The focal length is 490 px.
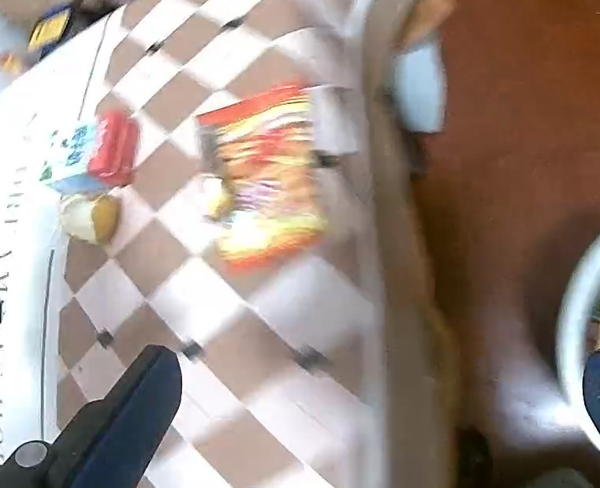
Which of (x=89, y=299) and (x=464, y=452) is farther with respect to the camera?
(x=464, y=452)

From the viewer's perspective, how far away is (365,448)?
0.243m

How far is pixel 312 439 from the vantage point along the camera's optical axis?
0.252 metres

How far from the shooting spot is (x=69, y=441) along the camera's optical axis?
80 millimetres

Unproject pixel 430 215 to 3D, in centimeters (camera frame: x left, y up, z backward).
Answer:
(-19.1, 4.1, -69.5)

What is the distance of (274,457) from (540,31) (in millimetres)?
747

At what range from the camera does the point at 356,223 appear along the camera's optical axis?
0.955 feet

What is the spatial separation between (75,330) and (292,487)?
0.209m

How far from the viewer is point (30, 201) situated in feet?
1.368

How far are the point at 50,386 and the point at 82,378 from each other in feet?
0.149

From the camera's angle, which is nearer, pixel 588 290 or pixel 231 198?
pixel 231 198

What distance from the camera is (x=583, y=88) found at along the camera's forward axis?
62.7 cm

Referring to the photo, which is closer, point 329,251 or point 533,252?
point 329,251

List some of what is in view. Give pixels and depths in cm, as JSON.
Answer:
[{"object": "bin", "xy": [575, 307], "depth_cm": 34.9}, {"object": "snack packet", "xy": [263, 181], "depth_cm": 27.8}, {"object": "tabletop", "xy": [244, 386], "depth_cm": 27.7}, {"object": "carton", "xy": [90, 150], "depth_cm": 33.8}]

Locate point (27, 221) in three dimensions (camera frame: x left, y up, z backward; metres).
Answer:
(0.261, 0.017, -0.412)

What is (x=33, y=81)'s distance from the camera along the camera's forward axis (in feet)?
1.551

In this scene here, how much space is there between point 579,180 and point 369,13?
1.368 feet

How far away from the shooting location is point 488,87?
2.284 feet
